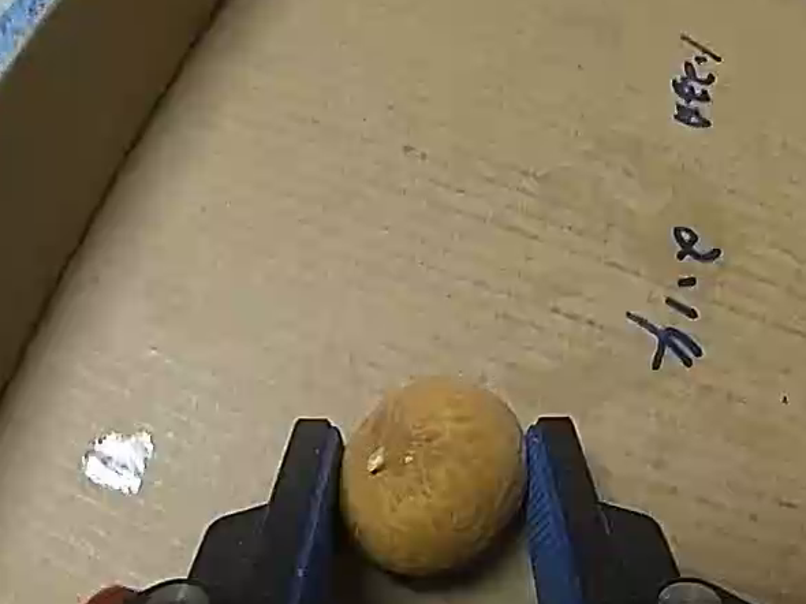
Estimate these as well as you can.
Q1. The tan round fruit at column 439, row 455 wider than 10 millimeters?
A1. Yes.

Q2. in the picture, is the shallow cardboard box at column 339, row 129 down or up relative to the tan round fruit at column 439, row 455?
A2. Up.

